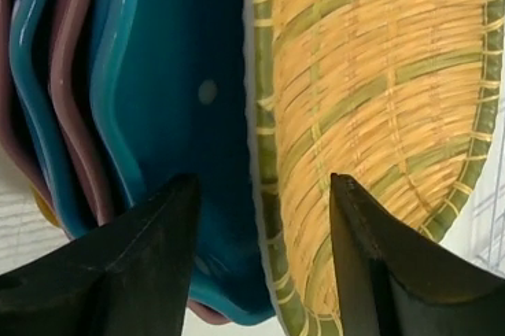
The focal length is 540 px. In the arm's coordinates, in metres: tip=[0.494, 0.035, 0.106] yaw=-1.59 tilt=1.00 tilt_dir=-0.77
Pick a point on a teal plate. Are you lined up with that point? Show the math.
Teal plate: pixel (184, 36)
Going straight down, the gripper lands at: (261, 184)
Error right in the image ≈ -0.020 m
Error up in the image ≈ 0.042 m
Image right, in the arm's axes = (cos(yaw), sin(yaw)) = (cos(-1.59), sin(-1.59)) = (-0.019, -1.000)
Image up, in the arm's axes = (-sin(yaw), cos(yaw)) = (1.000, -0.019)
Move = error right · image right + error up · image up = -0.020 · (-0.019, -1.000) + 0.042 · (1.000, -0.019) = (0.042, 0.019) m
New position = tip + move = (0.494, 0.035) + (0.042, 0.019) = (0.536, 0.054) m
Distance to move = √(0.042² + 0.019²) = 0.046 m
Lined up (within 0.02 m)? 0.046 ≥ 0.02, so no
